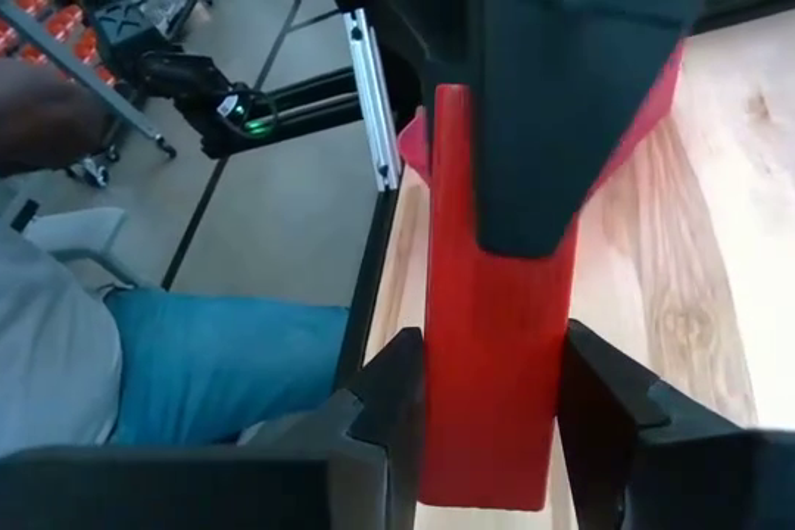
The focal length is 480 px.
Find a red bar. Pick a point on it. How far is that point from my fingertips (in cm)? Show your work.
Where the fingertips would meet: pixel (476, 350), depth ~ 10.9 cm
Red bar: pixel (496, 296), depth ~ 9.3 cm
Forward = object depth - fingertip depth = 9.3 - 10.9 = -1.6 cm
Right of the fingertips ~ 0.3 cm
Down from the fingertips ~ -1.3 cm
Distance = sqrt(forward**2 + right**2 + down**2) = sqrt((-1.6)**2 + 0.3**2 + (-1.3)**2) = 2.1 cm
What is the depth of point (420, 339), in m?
0.099
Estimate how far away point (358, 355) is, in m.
0.340
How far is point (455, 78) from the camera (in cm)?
12.3
